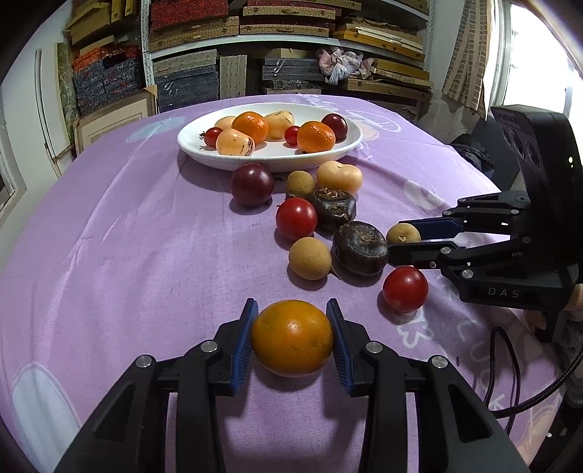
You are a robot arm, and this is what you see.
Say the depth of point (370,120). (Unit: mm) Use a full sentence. The z-distance from the camera to point (370,120) is 450 millimetres.
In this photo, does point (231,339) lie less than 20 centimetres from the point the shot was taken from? yep
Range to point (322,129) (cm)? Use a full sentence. Looking through the camera, point (322,129) is about 23.7 centimetres away.
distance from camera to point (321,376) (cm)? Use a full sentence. The distance from the camera to point (321,376) is 11.1 centimetres.
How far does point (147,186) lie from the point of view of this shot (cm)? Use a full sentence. The camera sees point (147,186) at a depth of 23.1 centimetres.
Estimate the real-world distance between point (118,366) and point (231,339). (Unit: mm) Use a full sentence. Measured point to point, point (118,366) and point (231,339) are 99 millimetres apart.
